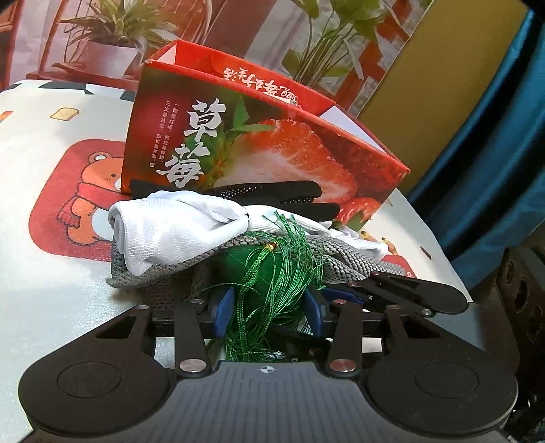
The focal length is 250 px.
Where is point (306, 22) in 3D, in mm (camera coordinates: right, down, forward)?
(97, -515, 472)

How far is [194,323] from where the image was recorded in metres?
0.08

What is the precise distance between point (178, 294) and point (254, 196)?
0.11 meters

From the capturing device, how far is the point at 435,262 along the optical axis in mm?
450

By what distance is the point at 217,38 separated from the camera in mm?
468

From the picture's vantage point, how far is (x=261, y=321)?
0.14 meters

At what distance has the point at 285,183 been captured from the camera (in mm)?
241

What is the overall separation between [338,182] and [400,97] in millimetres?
609

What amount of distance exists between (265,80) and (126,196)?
0.29 m

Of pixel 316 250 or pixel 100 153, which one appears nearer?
pixel 316 250

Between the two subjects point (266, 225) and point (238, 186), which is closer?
point (266, 225)

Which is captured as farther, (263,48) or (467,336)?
(263,48)

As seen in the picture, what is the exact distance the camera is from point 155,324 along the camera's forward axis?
0.09 metres

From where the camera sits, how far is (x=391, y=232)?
0.44 metres

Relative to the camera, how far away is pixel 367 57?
22.08 inches

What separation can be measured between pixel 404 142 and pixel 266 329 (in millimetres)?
785

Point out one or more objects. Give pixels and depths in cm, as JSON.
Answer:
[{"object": "white cloth", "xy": [177, 228], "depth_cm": 13.5}, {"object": "tablecloth", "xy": [51, 177], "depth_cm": 18.2}, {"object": "grey knitted cloth", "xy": [344, 262], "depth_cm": 20.6}, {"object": "red strawberry-printed open box", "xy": [258, 143], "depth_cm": 21.3}, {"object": "black dotted glove", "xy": [272, 194], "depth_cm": 23.2}]

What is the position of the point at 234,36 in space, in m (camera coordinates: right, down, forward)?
(-0.079, -0.460, 0.473)
